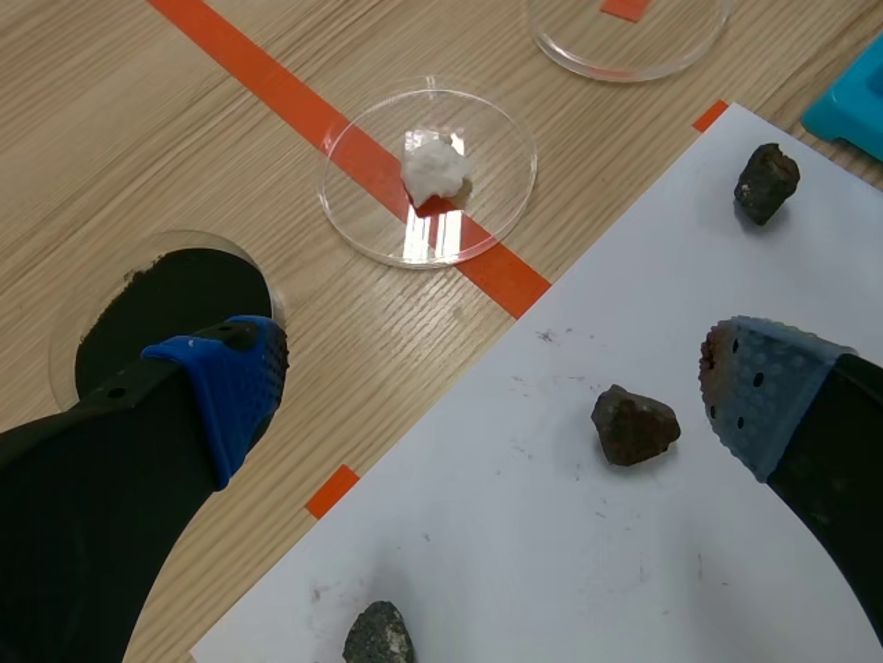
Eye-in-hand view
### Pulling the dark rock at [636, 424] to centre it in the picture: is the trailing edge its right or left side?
right

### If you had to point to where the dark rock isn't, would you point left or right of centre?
left

